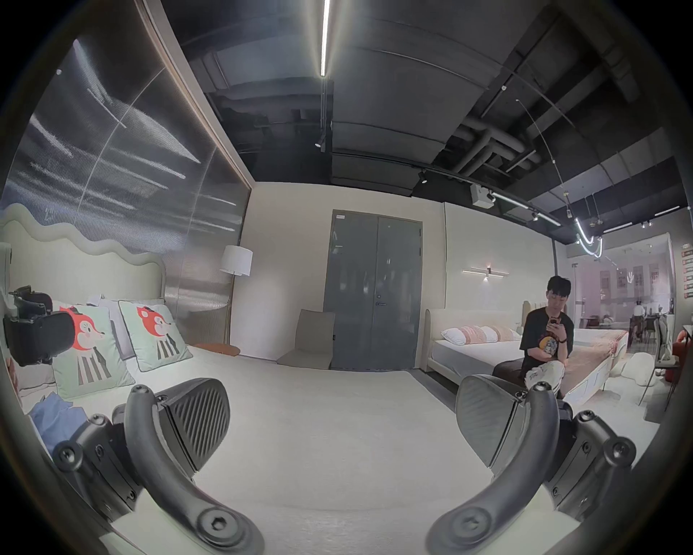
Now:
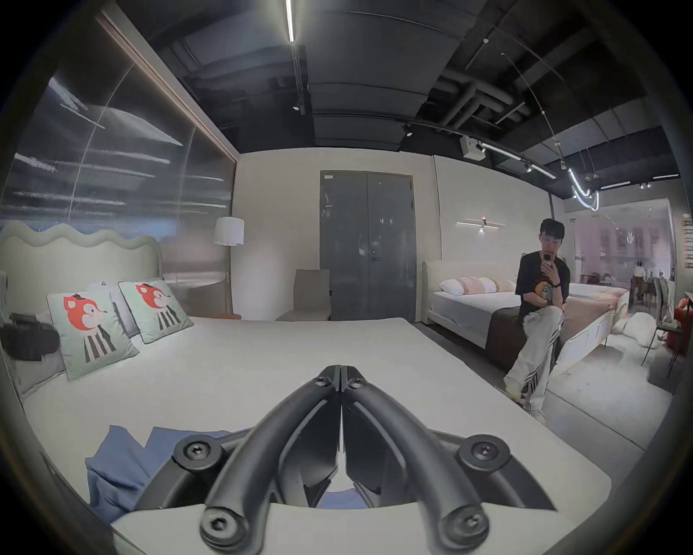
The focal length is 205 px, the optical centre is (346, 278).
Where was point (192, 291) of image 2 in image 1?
[192, 313]
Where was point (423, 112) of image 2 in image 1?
[438, 159]
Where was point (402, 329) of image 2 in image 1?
[405, 384]
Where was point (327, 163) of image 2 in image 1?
[341, 203]
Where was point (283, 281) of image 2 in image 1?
[285, 316]
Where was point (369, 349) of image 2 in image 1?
[377, 408]
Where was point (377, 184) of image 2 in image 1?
[387, 228]
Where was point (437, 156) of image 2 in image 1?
[447, 203]
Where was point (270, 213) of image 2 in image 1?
[279, 246]
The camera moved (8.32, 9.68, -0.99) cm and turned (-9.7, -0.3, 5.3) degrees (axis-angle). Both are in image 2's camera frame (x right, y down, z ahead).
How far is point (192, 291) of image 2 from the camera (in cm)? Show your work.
Same point in image 1: (192, 313)
Lens distortion: too large to triangulate
Depth ~ 181.1 cm
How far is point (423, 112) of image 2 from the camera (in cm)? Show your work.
Same point in image 1: (438, 159)
Lens distortion: too large to triangulate
Depth ~ 268.2 cm
